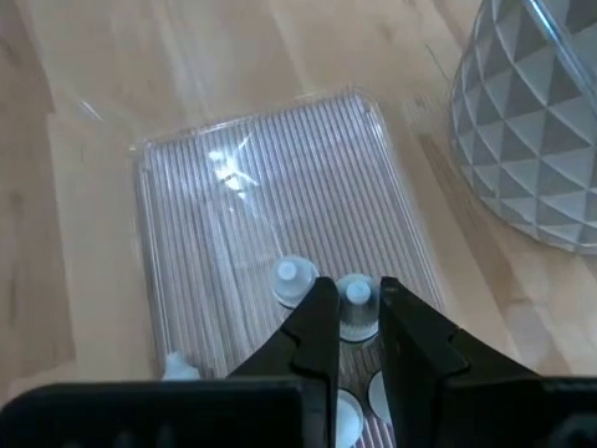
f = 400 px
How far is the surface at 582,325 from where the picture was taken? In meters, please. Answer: Approx. 0.16 m.
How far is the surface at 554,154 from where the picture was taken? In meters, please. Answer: Approx. 0.12 m.
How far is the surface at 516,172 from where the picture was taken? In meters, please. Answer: Approx. 0.14 m.
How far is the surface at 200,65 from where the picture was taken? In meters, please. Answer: Approx. 0.22 m.
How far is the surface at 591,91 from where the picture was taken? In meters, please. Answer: Approx. 0.10 m.
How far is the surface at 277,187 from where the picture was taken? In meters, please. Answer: Approx. 0.19 m.
